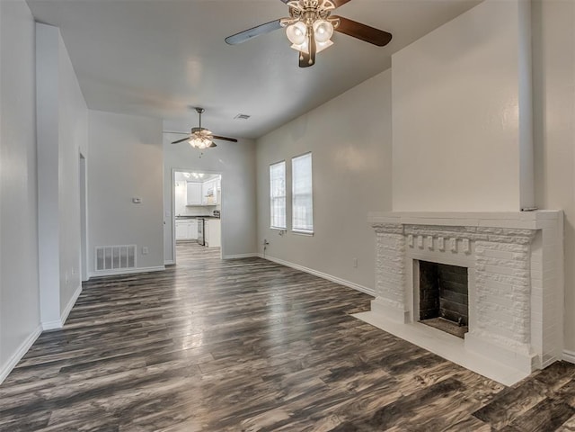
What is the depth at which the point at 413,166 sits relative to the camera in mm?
3227

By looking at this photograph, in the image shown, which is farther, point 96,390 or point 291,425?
point 96,390

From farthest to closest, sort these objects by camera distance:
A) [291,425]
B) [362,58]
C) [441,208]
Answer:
1. [362,58]
2. [441,208]
3. [291,425]

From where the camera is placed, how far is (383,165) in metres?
3.89

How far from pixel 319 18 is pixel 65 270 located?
3.49 m

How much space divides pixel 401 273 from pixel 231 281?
9.36 feet

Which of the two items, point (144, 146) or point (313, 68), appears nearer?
point (313, 68)

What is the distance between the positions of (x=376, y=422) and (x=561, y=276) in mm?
1819

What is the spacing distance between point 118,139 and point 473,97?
558 cm

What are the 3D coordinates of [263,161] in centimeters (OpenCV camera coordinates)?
(-57, -129, 727)

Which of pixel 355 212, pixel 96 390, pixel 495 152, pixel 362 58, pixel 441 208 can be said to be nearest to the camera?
pixel 96 390

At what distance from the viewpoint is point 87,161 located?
534 cm

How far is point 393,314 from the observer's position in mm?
3178

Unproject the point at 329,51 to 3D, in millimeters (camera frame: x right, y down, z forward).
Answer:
(453, -1779, 3318)

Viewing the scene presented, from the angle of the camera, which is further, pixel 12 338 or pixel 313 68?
pixel 313 68

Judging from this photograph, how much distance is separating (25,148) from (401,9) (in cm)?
344

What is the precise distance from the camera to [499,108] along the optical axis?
2.44 m

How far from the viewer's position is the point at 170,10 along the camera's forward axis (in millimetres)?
2656

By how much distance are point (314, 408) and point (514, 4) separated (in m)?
3.22

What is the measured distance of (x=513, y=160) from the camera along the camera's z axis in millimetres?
2346

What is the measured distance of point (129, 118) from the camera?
569cm

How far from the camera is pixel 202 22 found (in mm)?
2826

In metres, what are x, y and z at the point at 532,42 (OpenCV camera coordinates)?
(1.93, -1.36, 2.41)
